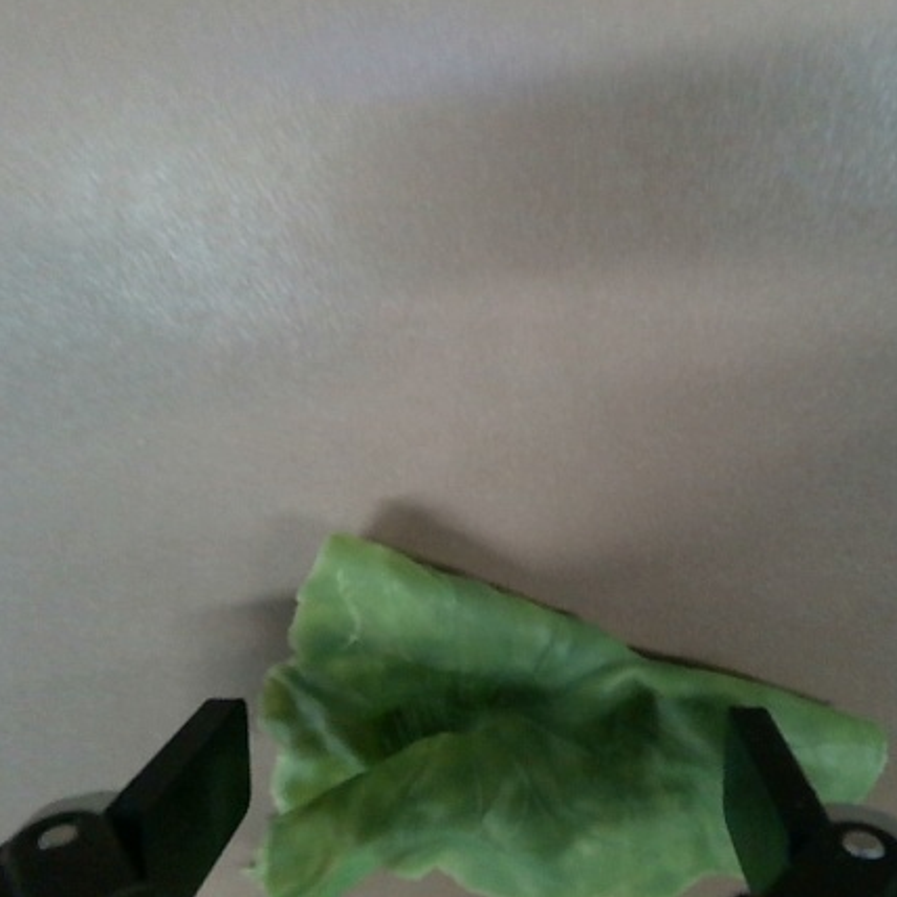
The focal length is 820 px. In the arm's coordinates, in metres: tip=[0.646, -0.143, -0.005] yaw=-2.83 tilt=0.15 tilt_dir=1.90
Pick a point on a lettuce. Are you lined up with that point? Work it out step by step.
Lettuce: pixel (533, 766)
Going straight down, the gripper lands at: (487, 745)
Error right in the picture ≈ 0.010 m
Error up in the picture ≈ 0.008 m (measured in the arm's xy plane; from this camera angle, the point appears below the landing spot)
Picture right, in the arm's axes = (cos(yaw), sin(yaw)) = (cos(-2.83), sin(-2.83)) = (-0.952, -0.307)
Picture up, in the arm's axes = (-sin(yaw), cos(yaw)) = (0.307, -0.952)
Move = error right × picture right + error up × picture up = 0.010 × (-0.952, -0.307) + 0.008 × (0.307, -0.952) = (-0.007, -0.011) m
New position = tip + move = (0.646, -0.143) + (-0.007, -0.011) = (0.639, -0.154) m
Length of the move = √((-0.007)² + (-0.011)²) = 0.013 m
Lined up (within 0.02 m)? 0.013 < 0.02, so yes
